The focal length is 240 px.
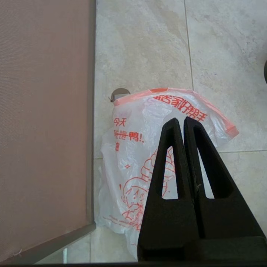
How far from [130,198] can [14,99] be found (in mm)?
263

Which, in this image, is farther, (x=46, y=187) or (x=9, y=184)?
(x=46, y=187)

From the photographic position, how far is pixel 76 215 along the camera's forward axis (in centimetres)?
52.6

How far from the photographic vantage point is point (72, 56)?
1.861 ft

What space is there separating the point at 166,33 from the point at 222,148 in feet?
1.365

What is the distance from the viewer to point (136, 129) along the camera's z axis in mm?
492

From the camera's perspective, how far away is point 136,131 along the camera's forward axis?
1.612 ft

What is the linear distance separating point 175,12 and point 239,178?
0.585 m

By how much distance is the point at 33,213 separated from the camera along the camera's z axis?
0.381 m

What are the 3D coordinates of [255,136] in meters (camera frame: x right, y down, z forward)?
(0.362, 0.007, 0.684)

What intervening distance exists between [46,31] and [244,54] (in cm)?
60.5

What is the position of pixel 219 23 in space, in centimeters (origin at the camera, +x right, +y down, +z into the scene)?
(29.1, -37.3, 79.7)

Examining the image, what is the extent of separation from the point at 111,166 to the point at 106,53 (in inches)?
16.19

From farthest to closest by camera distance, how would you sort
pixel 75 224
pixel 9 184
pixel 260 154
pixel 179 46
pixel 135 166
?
pixel 179 46
pixel 260 154
pixel 75 224
pixel 135 166
pixel 9 184

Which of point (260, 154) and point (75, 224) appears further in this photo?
point (260, 154)

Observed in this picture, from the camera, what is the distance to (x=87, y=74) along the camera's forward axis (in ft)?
2.194

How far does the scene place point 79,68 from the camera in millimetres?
619

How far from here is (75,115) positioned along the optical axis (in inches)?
22.28

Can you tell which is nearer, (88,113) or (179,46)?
(88,113)

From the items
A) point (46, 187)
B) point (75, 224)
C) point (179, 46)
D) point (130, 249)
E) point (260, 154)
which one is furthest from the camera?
point (179, 46)

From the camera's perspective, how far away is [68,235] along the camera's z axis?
48.9 centimetres

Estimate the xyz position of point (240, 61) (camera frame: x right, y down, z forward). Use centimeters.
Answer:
(34.6, -23.2, 75.3)

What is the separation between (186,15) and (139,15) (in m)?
0.161
